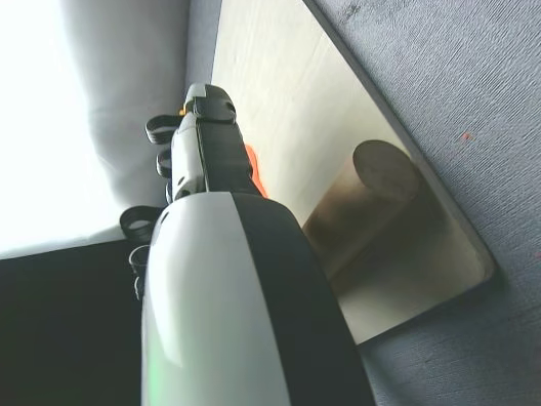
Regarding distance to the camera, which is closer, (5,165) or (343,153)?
(343,153)

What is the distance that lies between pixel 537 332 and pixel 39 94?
0.42 metres

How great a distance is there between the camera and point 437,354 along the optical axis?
0.12 metres

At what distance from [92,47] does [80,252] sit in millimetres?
350

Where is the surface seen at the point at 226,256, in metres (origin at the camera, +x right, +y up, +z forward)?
(-0.009, -0.011, 0.065)

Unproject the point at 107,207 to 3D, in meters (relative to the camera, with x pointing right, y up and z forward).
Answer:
(-0.240, -0.008, 0.491)

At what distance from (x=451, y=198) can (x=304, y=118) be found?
0.09 meters

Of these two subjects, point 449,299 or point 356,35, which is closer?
point 449,299

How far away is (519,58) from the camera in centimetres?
8.7

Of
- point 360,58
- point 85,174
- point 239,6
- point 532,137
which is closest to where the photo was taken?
point 532,137

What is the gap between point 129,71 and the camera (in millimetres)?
348

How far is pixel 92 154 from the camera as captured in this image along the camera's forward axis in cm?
41.0

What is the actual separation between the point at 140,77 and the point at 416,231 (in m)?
0.33

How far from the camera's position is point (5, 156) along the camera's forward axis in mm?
374

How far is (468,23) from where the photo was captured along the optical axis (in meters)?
0.10

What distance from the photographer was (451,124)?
0.11 m

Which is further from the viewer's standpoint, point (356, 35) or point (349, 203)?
point (356, 35)

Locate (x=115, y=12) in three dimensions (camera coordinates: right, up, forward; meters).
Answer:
(-0.134, 0.163, 0.303)

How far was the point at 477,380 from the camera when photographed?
0.353 ft

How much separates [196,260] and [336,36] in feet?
0.41

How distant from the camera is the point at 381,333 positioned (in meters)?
0.15

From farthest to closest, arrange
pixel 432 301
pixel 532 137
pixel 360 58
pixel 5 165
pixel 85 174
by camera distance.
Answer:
1. pixel 85 174
2. pixel 5 165
3. pixel 360 58
4. pixel 432 301
5. pixel 532 137

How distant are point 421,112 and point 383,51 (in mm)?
30
